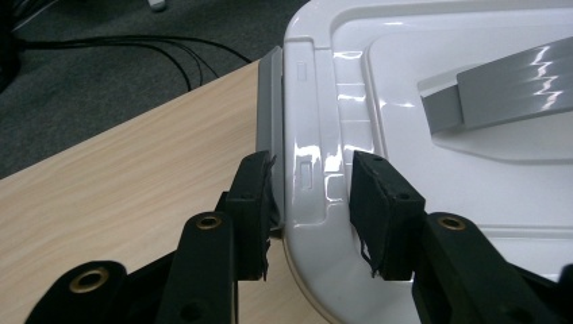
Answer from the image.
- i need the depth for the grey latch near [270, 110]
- 5.0 inches.
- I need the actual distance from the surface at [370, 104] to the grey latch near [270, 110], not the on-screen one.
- 2.3 inches.
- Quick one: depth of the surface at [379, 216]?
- 3.1 inches.
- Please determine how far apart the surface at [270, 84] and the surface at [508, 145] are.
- 5.0 inches.
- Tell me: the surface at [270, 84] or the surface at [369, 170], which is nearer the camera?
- The surface at [369, 170].
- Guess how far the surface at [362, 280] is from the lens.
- 3.6 inches.
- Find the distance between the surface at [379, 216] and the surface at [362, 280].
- 1.0 inches.
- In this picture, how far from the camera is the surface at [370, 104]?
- 6.1 inches.
